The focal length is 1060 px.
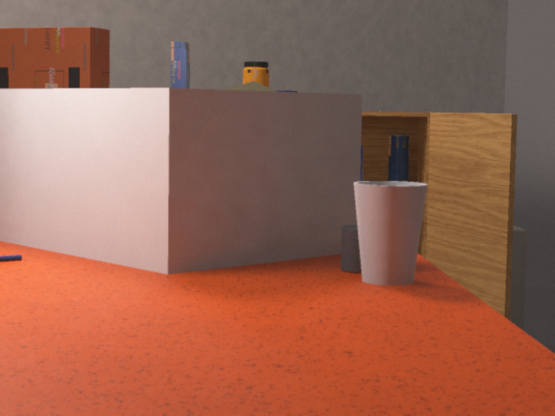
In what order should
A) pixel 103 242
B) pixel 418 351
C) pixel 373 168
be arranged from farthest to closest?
pixel 373 168 → pixel 103 242 → pixel 418 351

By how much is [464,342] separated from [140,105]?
42.3cm

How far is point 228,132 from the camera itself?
1010 mm

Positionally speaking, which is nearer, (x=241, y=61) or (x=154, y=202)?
(x=154, y=202)

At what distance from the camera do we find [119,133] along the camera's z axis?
1017 mm

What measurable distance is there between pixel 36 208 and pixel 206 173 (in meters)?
0.24

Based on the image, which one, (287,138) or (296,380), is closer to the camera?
(296,380)

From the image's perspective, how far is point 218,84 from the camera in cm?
494.5

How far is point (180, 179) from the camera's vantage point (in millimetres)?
975

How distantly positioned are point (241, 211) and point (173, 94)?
0.457 ft

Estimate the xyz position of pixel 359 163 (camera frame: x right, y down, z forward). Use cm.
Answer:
(8.8, -4.8, 114.2)

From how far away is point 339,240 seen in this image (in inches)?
44.47

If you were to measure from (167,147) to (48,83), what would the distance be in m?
0.65

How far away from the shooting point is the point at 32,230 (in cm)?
114.2

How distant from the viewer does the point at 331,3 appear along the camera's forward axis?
212.19 inches

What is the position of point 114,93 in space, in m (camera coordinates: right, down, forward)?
(-0.156, -0.110, 1.019)

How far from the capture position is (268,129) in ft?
3.43

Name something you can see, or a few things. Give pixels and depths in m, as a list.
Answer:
- cup (388, 230): 0.922 m
